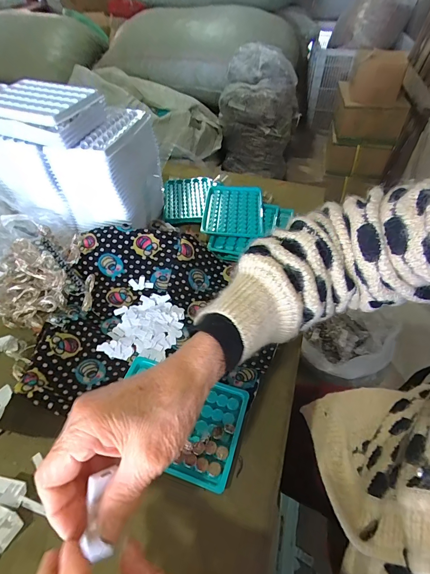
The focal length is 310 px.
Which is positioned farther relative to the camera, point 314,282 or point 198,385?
point 314,282

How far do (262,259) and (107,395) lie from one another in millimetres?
165

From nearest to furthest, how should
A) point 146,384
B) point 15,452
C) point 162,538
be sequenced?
point 146,384, point 162,538, point 15,452

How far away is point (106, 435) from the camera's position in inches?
7.24

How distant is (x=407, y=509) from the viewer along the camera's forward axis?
9.00 inches

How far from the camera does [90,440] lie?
18.1cm

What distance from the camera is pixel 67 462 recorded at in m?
0.179

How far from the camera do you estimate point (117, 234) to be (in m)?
0.408

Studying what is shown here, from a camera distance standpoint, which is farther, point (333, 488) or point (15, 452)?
point (333, 488)

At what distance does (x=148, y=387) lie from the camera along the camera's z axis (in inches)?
8.03

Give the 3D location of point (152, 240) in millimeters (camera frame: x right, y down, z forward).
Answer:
(-82, -60, 407)

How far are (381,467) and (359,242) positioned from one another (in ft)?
0.781

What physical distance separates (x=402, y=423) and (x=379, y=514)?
109 mm

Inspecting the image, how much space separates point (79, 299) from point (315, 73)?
106.43 inches

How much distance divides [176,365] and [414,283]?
21.9cm

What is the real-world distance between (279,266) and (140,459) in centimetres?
17.9

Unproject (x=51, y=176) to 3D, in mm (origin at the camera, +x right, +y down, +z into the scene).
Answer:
(-211, -143, 405)

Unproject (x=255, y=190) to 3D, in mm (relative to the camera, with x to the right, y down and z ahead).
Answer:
(72, -171, 557)

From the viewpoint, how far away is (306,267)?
0.277 metres

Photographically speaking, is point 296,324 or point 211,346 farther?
point 296,324

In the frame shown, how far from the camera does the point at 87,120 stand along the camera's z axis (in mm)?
380

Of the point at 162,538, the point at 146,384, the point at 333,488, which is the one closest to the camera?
the point at 146,384

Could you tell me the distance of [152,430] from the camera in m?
0.192
